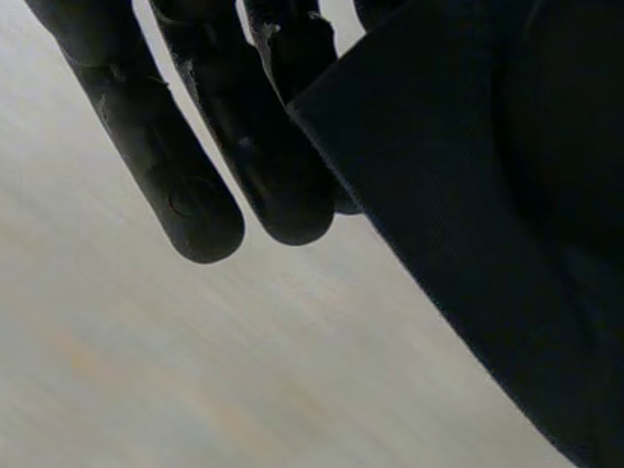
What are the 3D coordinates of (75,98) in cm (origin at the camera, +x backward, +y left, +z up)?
(-60.4, 22.9, 13.2)

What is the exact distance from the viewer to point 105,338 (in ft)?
1.812

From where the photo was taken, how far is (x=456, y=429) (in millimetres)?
534

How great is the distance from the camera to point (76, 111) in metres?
0.601

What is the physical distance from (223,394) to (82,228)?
203mm

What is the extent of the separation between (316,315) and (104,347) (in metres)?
0.193

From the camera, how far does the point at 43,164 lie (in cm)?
58.8

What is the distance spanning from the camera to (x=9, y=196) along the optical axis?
22.85 inches

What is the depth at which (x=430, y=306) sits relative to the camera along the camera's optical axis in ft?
1.842

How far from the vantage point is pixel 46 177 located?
58.6 cm

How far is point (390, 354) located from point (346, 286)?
76 millimetres

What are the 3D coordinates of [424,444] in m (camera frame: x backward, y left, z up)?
(-0.531, -0.103, -0.192)

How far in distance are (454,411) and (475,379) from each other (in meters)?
0.036

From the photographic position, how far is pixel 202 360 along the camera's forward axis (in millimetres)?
549

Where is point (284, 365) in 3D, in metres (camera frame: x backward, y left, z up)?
(-0.549, 0.024, -0.121)

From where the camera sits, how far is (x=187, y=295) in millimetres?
563

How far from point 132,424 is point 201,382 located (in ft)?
0.224

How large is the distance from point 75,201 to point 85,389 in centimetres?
17.5
